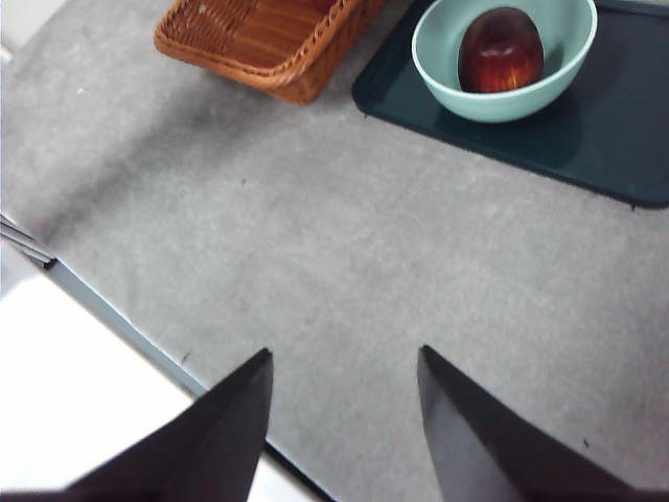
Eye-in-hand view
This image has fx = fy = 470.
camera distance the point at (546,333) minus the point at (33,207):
-0.212 m
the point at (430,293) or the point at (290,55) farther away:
the point at (290,55)
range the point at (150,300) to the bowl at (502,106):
0.311 m
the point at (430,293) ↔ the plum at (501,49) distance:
0.169 m
